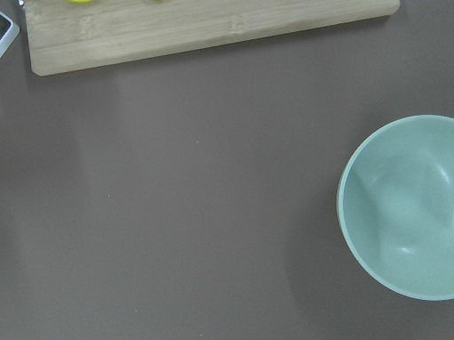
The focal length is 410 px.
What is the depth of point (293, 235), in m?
0.36
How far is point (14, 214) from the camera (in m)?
0.37
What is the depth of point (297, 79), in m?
0.37
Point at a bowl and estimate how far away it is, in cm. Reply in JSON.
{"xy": [410, 193], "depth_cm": 36.1}
